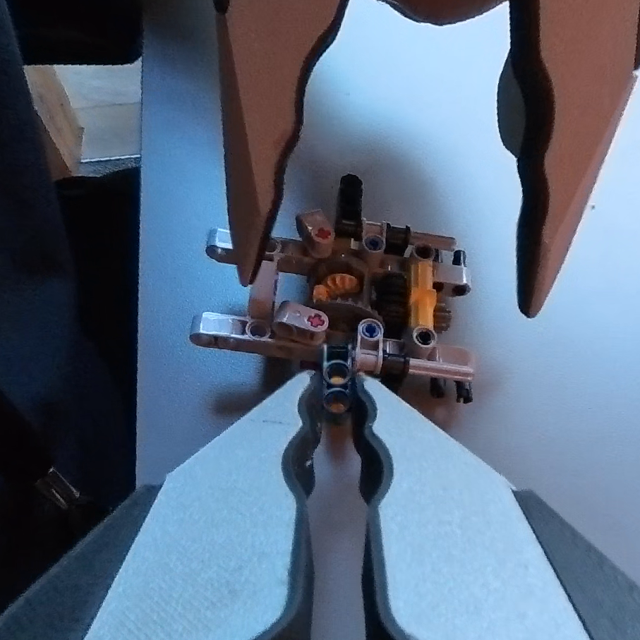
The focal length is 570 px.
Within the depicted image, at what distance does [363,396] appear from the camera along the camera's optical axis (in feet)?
0.40

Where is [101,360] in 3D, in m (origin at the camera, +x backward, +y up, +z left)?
(-0.224, -0.018, 0.084)

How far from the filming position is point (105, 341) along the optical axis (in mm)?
230

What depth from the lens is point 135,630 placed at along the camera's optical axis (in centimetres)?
6.6

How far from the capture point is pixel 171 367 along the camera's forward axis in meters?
0.19

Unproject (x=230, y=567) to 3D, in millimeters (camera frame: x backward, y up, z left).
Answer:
(-75, -35, 13)

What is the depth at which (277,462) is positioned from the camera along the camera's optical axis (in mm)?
99

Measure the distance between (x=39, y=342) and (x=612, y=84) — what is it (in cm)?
18.8

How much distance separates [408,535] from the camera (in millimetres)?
81

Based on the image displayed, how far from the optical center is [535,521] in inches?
3.27

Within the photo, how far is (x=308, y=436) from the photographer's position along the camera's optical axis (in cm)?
11.0

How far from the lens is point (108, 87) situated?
150.5 centimetres

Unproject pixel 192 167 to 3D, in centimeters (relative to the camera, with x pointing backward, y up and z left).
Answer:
(-24.5, 5.7, 5.1)
